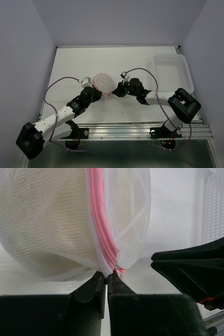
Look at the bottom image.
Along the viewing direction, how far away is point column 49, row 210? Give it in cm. 11.4
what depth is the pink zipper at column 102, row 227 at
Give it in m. 0.113
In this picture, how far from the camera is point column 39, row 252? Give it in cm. 12.2
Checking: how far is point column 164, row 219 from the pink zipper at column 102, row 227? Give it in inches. 10.9
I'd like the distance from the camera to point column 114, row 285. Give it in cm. 9.2
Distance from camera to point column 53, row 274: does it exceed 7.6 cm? Yes
